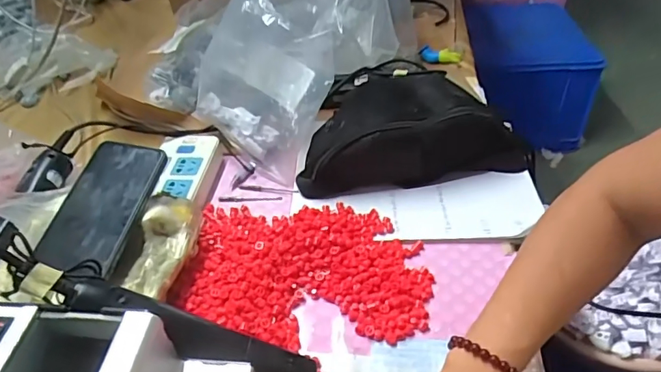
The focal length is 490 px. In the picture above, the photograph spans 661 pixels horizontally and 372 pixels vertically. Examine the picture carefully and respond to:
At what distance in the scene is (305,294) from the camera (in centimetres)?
51.5

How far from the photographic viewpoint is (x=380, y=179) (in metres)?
0.63

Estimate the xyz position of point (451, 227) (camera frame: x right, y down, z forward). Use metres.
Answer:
(0.140, 0.048, 0.571)

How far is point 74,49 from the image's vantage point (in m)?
1.02

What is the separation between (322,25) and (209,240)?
36.5 cm

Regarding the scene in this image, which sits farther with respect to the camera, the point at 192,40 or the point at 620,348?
the point at 192,40

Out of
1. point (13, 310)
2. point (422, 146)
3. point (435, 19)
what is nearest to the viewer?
point (13, 310)

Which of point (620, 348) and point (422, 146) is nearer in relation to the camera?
point (422, 146)

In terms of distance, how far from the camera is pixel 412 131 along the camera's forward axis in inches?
23.51

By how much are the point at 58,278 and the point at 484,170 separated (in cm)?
49.4

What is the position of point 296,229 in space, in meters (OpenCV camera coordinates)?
(-0.038, 0.049, 0.560)

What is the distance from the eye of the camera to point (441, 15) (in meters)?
1.12

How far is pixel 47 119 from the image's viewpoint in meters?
0.87

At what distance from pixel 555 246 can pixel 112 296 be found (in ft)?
1.14

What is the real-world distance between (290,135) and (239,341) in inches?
12.83

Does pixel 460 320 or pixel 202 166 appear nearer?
pixel 460 320

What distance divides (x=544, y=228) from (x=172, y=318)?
0.31 metres

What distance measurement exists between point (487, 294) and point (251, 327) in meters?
0.24

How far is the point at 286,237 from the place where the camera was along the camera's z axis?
55.1 centimetres

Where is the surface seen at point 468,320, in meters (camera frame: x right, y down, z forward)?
(0.134, 0.131, 0.480)

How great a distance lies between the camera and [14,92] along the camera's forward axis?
0.97 m

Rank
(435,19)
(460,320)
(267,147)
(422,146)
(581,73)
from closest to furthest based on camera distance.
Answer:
(460,320), (422,146), (267,147), (435,19), (581,73)

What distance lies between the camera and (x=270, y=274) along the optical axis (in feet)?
1.71
